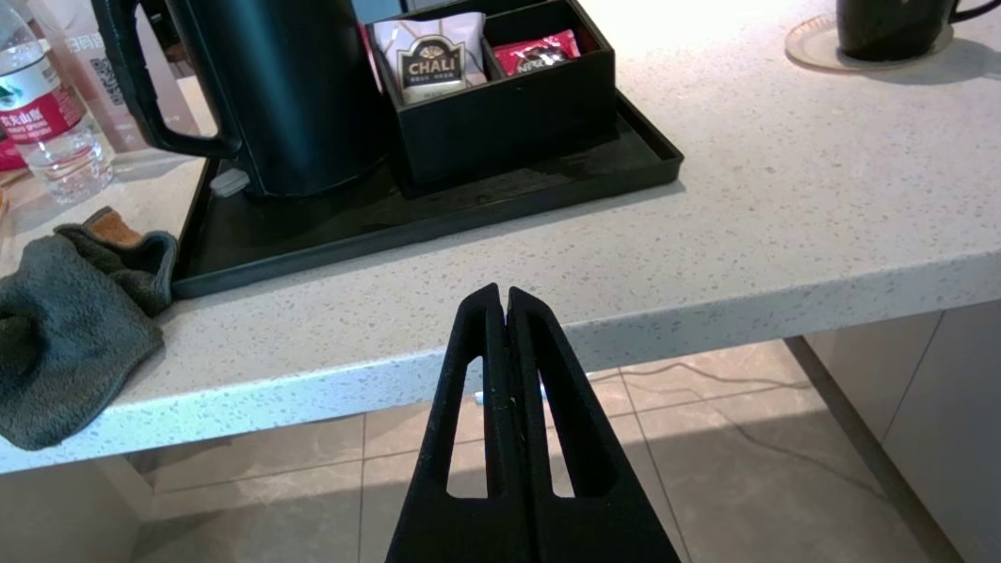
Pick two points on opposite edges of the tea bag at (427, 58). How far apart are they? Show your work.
Physical size ≈ 7.5 cm
Endpoints: (387, 62), (481, 53)
Apparent size = √((481 − 387)² + (62 − 53)²) = 94 px
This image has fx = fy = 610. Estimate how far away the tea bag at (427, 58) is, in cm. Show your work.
Distance from the camera = focal length × physical size ÷ apparent size = 610 × 7.5 ÷ 94 = 48.7 cm
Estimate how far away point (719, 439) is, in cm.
126.7
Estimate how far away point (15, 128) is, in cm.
54.4
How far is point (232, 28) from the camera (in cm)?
42.5
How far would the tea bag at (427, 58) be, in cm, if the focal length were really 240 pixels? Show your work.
Distance from the camera = focal length × physical size ÷ apparent size = 240 × 7.5 ÷ 94 = 19.1 cm
